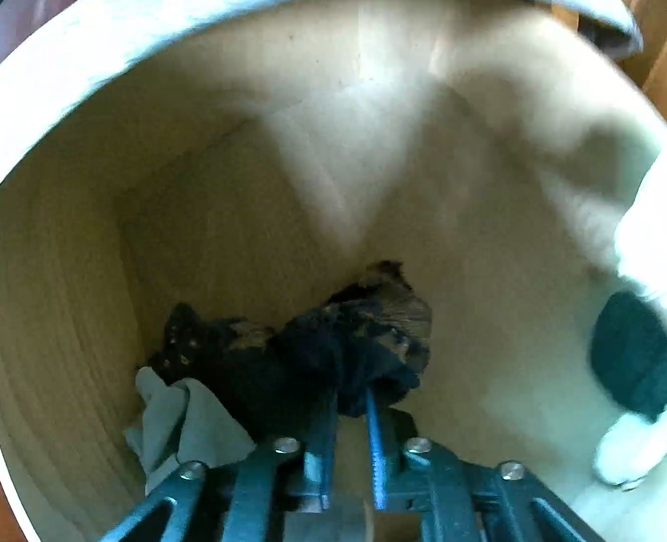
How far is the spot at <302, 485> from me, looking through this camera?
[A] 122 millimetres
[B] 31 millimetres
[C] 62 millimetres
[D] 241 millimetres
C
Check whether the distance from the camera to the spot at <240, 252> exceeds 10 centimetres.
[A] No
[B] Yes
B
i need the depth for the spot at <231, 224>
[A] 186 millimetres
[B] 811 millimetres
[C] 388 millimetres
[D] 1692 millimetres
A
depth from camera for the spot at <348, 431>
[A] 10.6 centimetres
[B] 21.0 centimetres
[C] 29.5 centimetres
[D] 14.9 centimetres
D
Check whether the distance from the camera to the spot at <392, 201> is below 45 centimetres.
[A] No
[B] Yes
B
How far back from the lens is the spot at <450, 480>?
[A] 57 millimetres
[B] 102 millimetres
A
